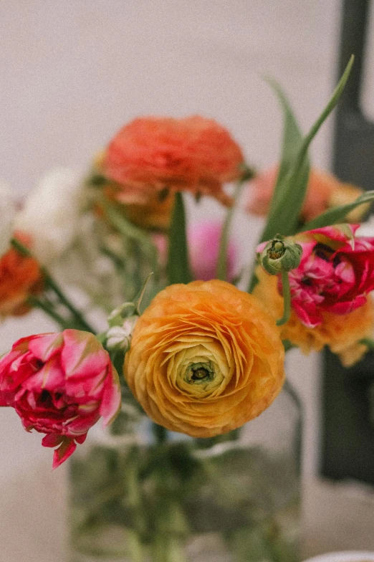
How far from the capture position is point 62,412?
0.24 meters

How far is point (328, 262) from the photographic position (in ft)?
0.86

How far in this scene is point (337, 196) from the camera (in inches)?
18.5

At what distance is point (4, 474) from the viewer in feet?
2.41

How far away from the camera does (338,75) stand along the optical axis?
686mm

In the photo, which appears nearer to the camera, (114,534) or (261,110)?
(114,534)

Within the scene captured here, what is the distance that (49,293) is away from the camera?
1.68 ft

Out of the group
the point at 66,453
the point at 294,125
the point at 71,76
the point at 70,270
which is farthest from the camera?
the point at 71,76

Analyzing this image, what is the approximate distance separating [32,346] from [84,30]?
24.4 inches

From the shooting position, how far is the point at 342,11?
662 millimetres

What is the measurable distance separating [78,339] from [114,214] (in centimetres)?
20

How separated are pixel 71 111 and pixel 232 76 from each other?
8.2 inches

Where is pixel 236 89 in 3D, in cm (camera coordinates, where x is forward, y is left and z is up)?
(79, -6, 24)

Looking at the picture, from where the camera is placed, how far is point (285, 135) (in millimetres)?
398

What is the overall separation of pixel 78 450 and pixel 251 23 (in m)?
0.56

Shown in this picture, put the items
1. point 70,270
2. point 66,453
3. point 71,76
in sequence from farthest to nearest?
point 71,76, point 70,270, point 66,453

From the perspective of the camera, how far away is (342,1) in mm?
667

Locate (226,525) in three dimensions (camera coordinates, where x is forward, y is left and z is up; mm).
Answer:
(420, -27, -166)

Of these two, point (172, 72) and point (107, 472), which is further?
point (172, 72)

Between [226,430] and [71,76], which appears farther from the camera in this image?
[71,76]

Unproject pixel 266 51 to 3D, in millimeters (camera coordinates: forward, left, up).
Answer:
(775, -100, 287)

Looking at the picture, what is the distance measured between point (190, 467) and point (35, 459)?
31 centimetres

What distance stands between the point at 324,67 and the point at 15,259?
0.52 m
